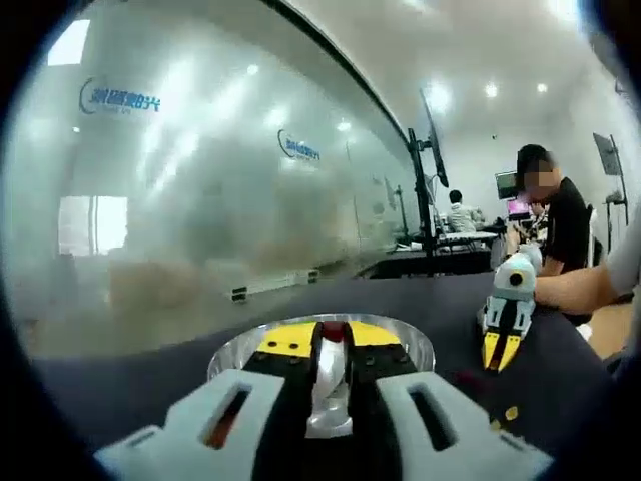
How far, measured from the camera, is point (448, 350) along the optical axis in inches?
9.97

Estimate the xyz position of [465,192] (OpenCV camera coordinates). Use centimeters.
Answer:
(224.8, -66.1, 287.1)

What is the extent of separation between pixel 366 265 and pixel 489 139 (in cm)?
323.5

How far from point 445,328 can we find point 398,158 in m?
2.152

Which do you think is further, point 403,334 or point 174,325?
point 174,325

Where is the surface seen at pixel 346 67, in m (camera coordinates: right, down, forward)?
(0.153, -1.334, 1.316)

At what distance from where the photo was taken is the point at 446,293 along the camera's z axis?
51.3 centimetres

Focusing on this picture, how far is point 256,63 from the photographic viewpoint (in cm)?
59.0

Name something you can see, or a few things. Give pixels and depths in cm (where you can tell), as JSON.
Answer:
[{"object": "frosted glass wall", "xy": [200, 180]}, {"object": "steel bowl", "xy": [232, 354], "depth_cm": 18.0}, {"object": "small red candy", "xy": [332, 329]}]

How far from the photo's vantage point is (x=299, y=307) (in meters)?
0.582

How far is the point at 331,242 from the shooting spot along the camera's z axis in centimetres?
96.1

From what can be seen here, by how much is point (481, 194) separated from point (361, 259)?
9.264 ft

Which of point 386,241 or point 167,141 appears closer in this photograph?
point 167,141

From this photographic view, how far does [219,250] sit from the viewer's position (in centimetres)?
51.0

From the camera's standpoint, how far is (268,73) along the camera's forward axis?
2.125ft

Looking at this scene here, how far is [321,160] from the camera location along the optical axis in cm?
92.7

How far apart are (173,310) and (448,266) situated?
1.261 meters

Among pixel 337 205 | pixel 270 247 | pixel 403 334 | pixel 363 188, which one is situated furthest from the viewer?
pixel 363 188
